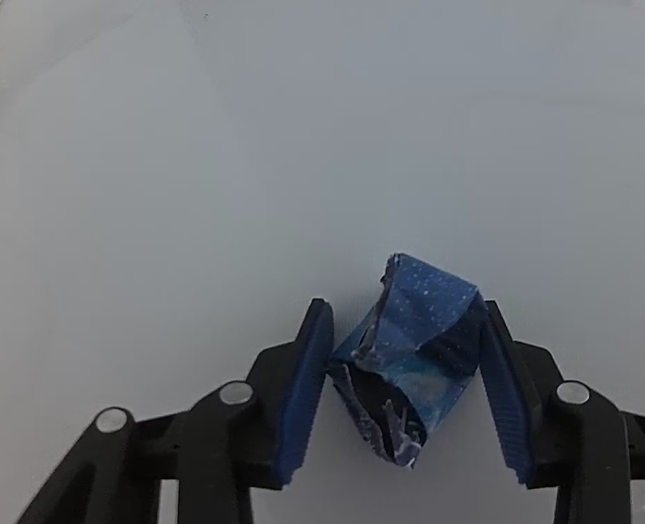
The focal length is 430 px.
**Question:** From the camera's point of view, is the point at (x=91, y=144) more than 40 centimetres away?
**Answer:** No

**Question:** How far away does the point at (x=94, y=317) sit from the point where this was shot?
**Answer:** 14.8 centimetres

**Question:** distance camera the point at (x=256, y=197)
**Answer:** 15.4 centimetres

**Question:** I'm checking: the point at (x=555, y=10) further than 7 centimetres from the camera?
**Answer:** Yes

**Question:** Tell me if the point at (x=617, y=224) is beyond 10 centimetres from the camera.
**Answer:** Yes

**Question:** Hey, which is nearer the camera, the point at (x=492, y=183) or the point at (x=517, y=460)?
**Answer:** The point at (x=517, y=460)

